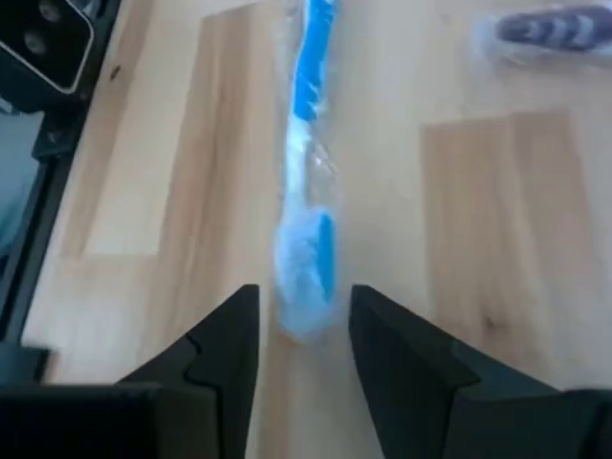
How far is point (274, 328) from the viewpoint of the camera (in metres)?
0.114

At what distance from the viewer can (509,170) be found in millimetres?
112

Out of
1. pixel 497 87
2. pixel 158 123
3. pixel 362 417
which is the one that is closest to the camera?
pixel 362 417

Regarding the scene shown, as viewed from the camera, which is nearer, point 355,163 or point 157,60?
point 355,163

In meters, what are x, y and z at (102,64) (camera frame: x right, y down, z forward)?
(-0.094, -0.076, 0.182)

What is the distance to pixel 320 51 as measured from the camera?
139 millimetres

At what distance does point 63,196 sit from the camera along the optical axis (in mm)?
159

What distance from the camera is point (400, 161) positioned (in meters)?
0.121

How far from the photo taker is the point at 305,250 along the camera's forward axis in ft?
0.357

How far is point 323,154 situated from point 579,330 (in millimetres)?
78

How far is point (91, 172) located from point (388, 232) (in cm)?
12.0

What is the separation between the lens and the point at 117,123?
0.540 feet

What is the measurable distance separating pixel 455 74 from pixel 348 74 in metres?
0.033

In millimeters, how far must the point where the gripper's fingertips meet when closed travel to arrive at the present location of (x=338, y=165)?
43

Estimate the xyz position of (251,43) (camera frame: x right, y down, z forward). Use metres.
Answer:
(-0.021, -0.071, 0.157)

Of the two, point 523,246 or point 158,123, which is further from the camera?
point 158,123

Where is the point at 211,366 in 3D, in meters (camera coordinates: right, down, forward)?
(-0.015, 0.021, 0.062)

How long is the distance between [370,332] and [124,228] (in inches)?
3.83

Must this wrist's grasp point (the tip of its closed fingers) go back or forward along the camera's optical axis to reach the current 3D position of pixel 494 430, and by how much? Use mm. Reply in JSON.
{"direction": "back", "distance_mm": 58}

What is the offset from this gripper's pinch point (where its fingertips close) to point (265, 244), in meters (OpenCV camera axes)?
(-0.012, -0.014, 0.015)

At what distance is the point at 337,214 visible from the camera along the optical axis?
0.121 metres

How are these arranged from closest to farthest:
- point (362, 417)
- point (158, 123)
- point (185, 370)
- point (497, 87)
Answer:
point (185, 370) < point (362, 417) < point (497, 87) < point (158, 123)

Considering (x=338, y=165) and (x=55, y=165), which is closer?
(x=338, y=165)

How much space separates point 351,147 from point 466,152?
32 millimetres

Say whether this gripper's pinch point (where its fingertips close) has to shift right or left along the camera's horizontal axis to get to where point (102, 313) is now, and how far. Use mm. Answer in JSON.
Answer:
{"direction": "left", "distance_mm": 68}

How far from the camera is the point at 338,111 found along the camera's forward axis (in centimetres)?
13.4
